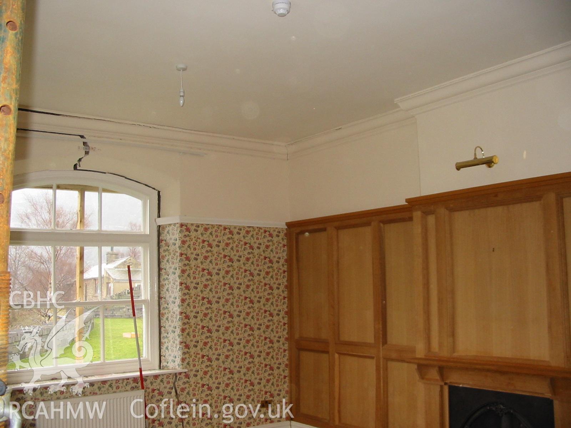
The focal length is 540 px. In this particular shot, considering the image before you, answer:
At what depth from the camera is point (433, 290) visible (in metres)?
3.92

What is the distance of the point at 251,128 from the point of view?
522cm

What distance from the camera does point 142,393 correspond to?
15.3 feet

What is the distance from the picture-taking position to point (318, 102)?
14.7 feet

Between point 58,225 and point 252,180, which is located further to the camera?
point 252,180

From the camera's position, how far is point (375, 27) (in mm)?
3160

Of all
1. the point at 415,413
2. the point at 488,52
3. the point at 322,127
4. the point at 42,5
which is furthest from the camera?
the point at 322,127

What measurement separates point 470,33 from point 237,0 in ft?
4.75

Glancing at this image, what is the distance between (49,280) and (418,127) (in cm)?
340

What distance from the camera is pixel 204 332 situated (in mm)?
5129

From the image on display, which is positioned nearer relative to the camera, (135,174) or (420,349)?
(420,349)

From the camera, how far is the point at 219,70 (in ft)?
12.3

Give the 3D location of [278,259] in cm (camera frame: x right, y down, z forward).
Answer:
(-8, 49, 575)

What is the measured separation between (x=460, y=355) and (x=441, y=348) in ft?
0.47

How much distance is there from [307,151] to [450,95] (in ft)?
6.43

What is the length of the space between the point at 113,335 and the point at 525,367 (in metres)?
3.47

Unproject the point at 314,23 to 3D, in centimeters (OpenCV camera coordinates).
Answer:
(17, -110, 309)

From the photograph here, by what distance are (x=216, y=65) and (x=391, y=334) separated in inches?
105

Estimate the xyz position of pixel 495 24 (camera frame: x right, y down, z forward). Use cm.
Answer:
(123, -111, 315)

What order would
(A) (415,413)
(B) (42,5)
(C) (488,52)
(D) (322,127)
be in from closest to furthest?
1. (B) (42,5)
2. (C) (488,52)
3. (A) (415,413)
4. (D) (322,127)

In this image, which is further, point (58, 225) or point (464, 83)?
point (58, 225)

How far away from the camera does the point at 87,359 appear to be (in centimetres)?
479

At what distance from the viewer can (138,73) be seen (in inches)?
150
